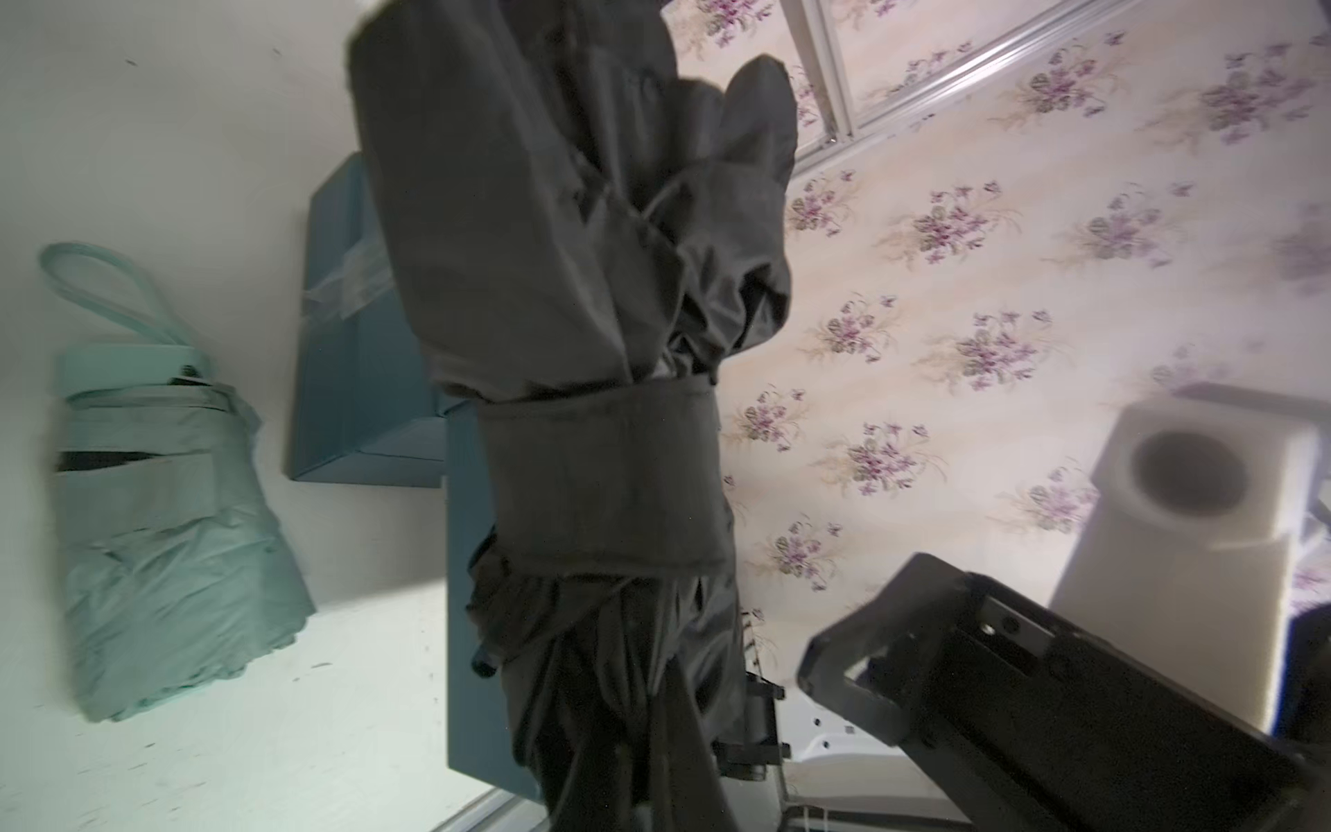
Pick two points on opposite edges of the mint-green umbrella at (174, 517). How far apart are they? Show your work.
True span ~ 20.9 cm
Edge pixels: (143, 273), (197, 687)
Span in pixels = sqrt((197 - 143)**2 + (687 - 273)**2) = 418 px
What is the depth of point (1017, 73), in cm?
75.2
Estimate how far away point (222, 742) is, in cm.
24.7
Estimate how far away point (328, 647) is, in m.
0.298
